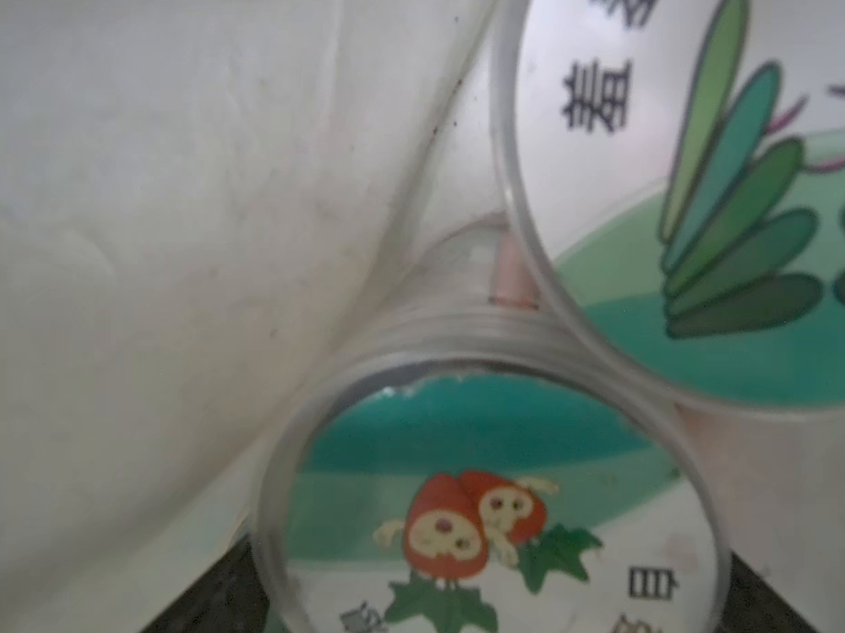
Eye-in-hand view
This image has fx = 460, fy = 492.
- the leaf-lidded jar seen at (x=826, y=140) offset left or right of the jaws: Right: 4.0 centimeters.
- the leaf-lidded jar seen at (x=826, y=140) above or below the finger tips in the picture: Above.
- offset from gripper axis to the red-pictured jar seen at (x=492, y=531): Right: 0.1 centimeters / up: 2.3 centimeters.
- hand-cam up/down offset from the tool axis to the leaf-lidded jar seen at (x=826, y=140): Up: 7.9 centimeters.
